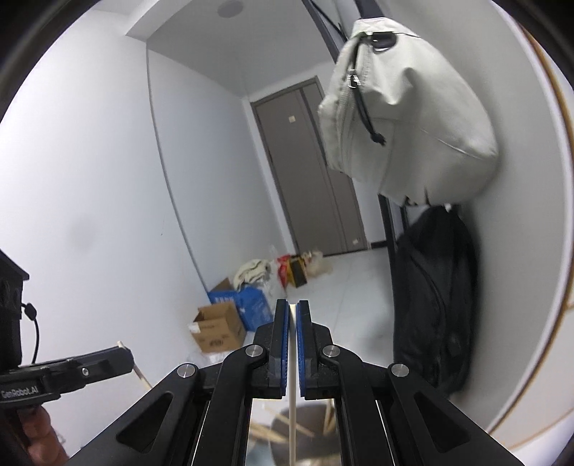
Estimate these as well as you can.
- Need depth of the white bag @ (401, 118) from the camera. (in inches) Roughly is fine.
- 7 in.
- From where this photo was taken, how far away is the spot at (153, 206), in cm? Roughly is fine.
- 106 cm.
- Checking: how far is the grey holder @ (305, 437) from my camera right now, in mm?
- 206 mm.
